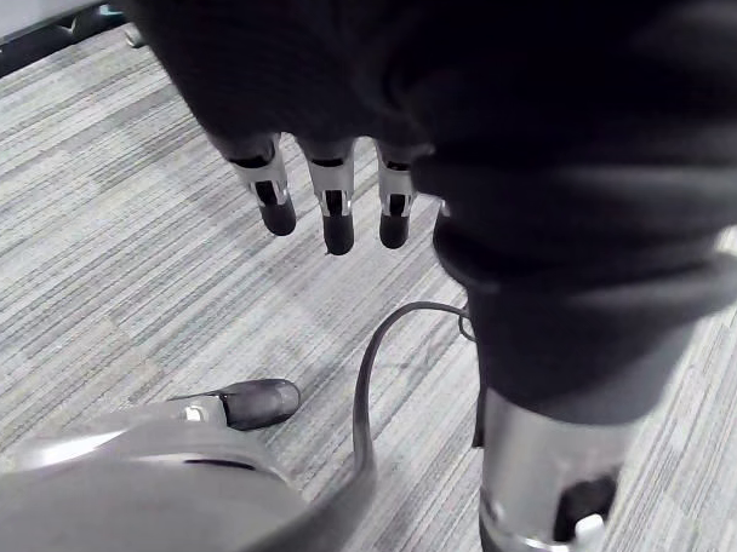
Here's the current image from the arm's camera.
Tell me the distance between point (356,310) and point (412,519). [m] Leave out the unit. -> 0.320
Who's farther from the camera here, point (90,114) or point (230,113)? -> point (90,114)
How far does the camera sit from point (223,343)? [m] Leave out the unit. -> 0.530
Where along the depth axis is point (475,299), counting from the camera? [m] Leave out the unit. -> 0.124
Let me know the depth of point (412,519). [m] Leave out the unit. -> 0.520
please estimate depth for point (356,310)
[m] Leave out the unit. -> 0.597
